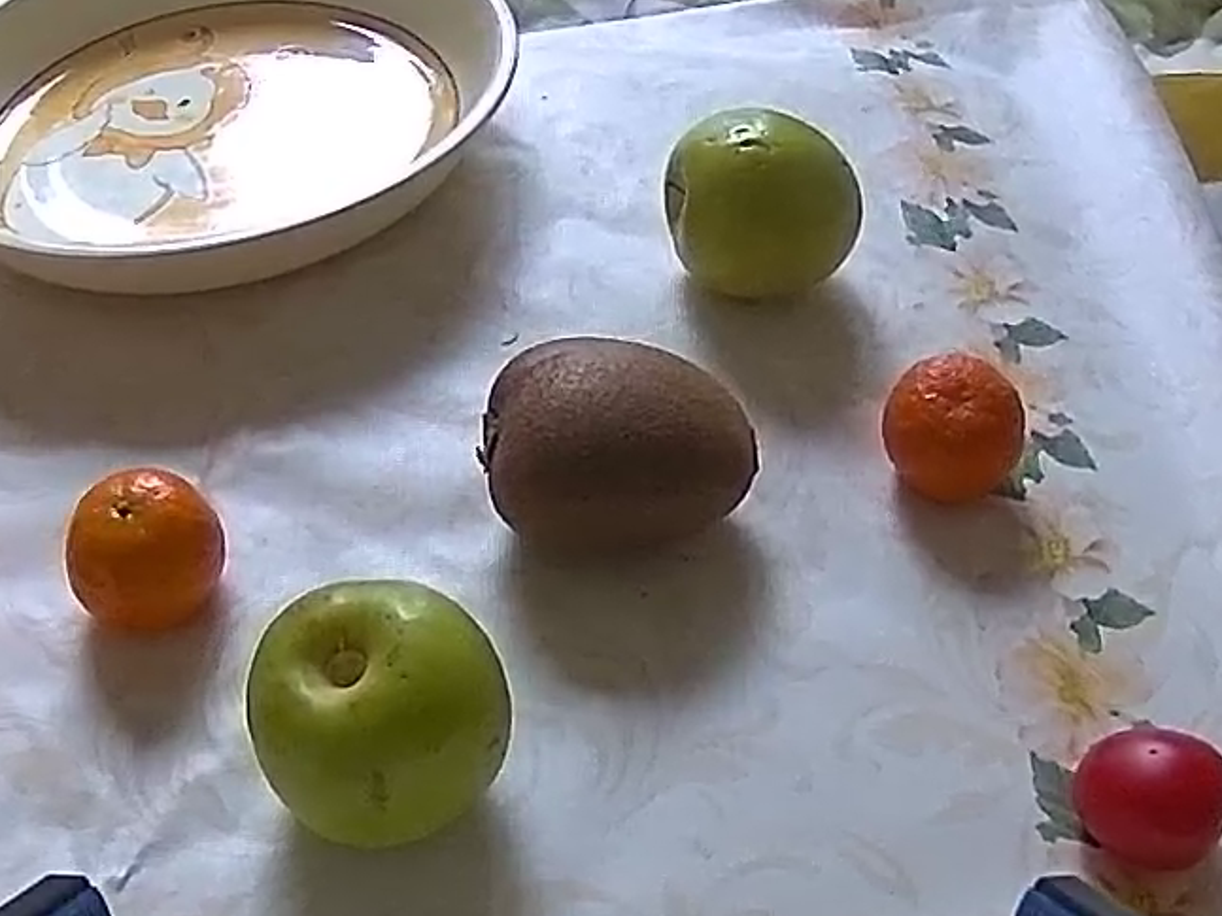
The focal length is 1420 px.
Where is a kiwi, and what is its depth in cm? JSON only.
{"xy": [611, 448], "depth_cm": 31.4}
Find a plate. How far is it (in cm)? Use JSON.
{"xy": [212, 106], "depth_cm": 44.8}
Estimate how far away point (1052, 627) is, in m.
0.323
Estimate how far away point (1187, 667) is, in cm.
31.1
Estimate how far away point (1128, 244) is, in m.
0.405
